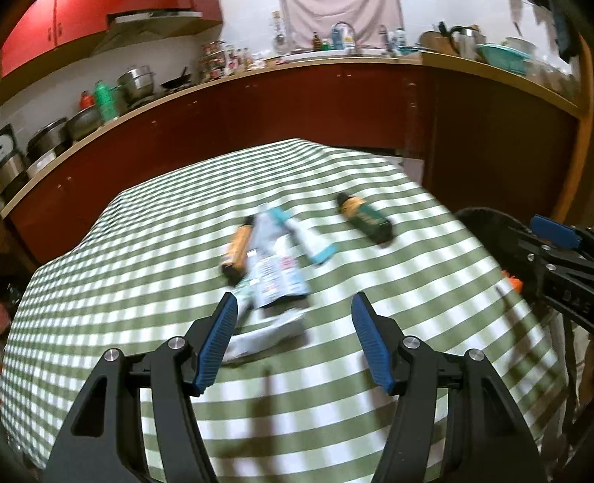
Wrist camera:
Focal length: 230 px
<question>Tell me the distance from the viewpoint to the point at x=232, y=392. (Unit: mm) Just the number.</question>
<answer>129</answer>
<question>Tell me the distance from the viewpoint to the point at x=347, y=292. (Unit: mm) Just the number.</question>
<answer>172</answer>
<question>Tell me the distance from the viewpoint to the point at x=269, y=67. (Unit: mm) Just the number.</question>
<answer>1381</answer>
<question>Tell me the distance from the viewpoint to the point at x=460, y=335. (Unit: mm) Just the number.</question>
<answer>127</answer>
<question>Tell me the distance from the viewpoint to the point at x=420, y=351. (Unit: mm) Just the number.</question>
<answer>68</answer>
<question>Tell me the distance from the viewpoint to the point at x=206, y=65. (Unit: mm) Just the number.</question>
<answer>1686</answer>
